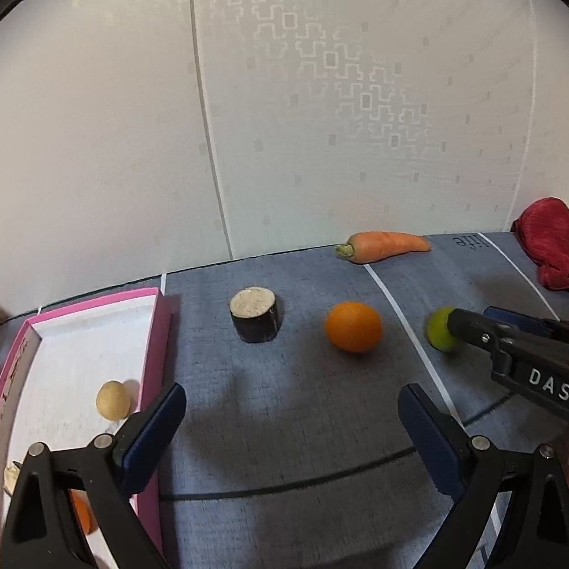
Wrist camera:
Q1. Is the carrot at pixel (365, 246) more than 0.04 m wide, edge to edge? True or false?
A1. False.

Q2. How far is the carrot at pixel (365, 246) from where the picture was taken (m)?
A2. 0.235 m.

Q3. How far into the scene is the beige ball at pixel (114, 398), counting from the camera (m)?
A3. 0.141 m.

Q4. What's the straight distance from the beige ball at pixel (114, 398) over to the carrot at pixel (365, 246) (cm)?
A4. 23.5 cm.

